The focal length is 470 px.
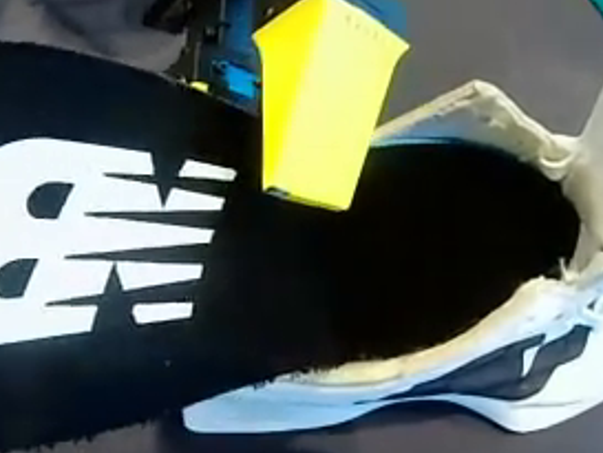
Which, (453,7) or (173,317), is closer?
(173,317)

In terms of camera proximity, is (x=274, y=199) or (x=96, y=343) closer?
(x=96, y=343)

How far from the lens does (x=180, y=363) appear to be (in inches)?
2.80

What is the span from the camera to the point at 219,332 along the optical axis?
0.08m

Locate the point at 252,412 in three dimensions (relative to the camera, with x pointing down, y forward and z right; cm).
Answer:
(7.5, 17.8, -2.0)

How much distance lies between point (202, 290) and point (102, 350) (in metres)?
0.02

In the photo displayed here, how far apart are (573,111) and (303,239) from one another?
29.7cm

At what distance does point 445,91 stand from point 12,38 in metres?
0.35

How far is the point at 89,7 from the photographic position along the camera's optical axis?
343 millimetres

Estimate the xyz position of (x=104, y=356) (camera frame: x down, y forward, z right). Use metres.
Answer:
(0.018, 0.061, -0.028)

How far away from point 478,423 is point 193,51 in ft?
0.64

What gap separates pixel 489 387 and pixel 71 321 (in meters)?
0.14

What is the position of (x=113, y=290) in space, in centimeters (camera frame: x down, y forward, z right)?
(0.9, 6.4, -2.7)

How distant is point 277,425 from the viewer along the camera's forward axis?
0.610 ft

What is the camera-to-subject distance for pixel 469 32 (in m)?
0.33

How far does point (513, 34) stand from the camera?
0.33m

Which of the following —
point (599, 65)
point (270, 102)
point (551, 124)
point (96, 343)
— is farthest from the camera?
point (599, 65)

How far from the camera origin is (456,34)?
0.32m

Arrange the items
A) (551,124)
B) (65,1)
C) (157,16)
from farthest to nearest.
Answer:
(65,1) → (551,124) → (157,16)

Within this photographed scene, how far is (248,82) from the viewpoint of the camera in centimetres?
11.7

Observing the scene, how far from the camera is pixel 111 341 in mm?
62

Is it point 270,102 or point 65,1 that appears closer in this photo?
point 270,102

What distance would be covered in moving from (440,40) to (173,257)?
0.31 metres
